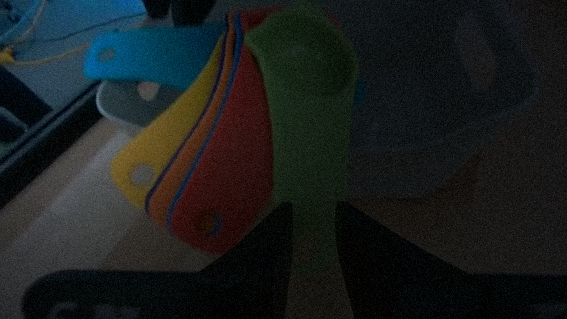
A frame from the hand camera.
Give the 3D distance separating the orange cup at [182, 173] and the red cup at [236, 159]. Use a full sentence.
The vector from the orange cup at [182, 173] to the red cup at [236, 159] has a length of 0.023 m.
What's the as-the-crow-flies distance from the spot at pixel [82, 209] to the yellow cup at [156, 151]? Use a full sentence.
From the spot at pixel [82, 209] to the yellow cup at [156, 151] it is 0.120 m.
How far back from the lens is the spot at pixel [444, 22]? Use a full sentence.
Seen from the camera, the spot at pixel [444, 22] lies at a depth of 0.196 m.
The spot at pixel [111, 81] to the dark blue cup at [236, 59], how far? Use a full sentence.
The segment joining the spot at pixel [111, 81] and the dark blue cup at [236, 59] has a length of 0.070 m.
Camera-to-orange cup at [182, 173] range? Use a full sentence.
The camera sees the orange cup at [182, 173] at a depth of 0.117 m.
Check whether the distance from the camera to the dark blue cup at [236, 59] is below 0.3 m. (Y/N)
Y.
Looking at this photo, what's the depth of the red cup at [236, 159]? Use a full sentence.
In this image, the depth of the red cup at [236, 159] is roughly 0.118 m.
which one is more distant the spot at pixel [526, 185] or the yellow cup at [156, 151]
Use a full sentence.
Seen from the camera, of the spot at pixel [526, 185] and the yellow cup at [156, 151] the further one is the spot at pixel [526, 185].
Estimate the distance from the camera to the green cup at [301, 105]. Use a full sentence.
Relative to the camera, the green cup at [301, 105] sits at a depth of 0.124 m.
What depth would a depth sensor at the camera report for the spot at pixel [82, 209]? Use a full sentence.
The picture puts the spot at pixel [82, 209] at a depth of 0.202 m.
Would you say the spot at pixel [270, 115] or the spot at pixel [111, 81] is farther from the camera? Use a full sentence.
Comparing the spot at pixel [111, 81] and the spot at pixel [270, 115], the more distant object is the spot at pixel [111, 81].
